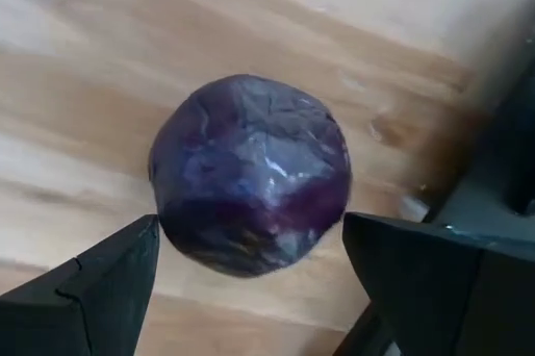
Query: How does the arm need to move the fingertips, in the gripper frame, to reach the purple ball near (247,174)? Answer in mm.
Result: left 3 millimeters; up 23 millimeters; back 13 millimeters
